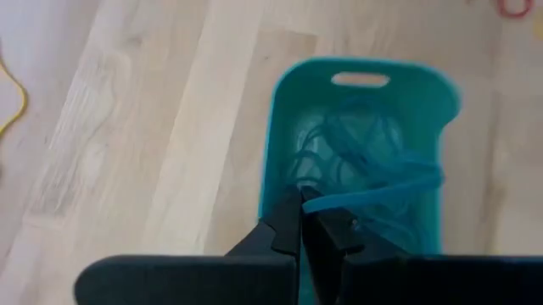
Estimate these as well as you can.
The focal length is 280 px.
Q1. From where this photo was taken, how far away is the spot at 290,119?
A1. 194mm

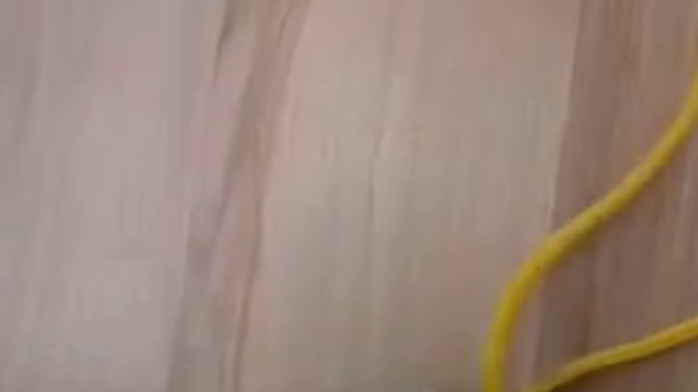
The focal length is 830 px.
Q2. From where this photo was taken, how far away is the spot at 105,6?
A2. 113mm

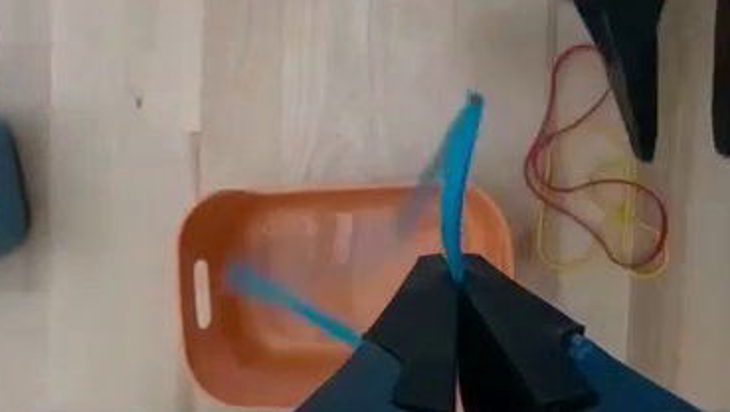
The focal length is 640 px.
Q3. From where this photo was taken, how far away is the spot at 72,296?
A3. 383mm

